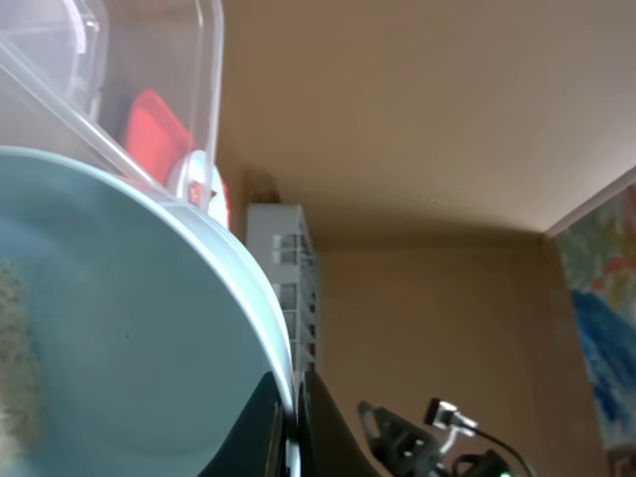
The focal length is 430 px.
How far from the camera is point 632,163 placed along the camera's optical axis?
2.652 feet

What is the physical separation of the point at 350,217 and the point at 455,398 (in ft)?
1.815

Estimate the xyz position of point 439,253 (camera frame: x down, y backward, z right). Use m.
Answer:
(0.044, -1.262, 0.348)

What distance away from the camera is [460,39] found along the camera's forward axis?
52.0 centimetres

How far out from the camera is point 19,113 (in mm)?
244

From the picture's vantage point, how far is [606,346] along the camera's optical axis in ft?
6.161

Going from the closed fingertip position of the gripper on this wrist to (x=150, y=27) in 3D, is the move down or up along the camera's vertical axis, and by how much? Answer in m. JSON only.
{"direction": "up", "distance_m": 0.195}

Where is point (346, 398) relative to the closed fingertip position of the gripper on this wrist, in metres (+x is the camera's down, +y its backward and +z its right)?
(0.398, -1.070, 0.082)

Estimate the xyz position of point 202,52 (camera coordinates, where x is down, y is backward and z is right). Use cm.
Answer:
(-13.4, -30.5, -8.4)

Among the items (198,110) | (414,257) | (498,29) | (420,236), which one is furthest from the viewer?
(414,257)

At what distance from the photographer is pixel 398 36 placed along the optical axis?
51.4cm

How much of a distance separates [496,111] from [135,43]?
0.525m

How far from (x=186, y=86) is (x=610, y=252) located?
219.4 cm

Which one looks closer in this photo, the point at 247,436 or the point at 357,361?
the point at 247,436

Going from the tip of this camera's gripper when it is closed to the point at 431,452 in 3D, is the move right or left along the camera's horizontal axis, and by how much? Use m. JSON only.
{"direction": "right", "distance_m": 0.150}

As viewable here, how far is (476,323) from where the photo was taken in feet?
3.918

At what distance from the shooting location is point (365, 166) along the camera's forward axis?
0.808 meters

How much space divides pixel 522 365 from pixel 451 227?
1.370 feet

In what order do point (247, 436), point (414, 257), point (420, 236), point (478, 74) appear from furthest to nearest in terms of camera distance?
point (414, 257) → point (420, 236) → point (478, 74) → point (247, 436)

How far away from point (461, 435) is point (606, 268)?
1729 millimetres

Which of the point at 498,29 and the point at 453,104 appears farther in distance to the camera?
the point at 453,104

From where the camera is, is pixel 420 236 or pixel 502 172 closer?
pixel 502 172

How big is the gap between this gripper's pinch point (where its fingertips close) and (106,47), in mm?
346

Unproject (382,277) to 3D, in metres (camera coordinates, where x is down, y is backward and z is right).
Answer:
(0.113, -1.256, 0.184)

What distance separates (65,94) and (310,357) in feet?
3.196

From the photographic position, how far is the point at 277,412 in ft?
0.240

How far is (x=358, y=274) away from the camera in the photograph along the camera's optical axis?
1265 mm
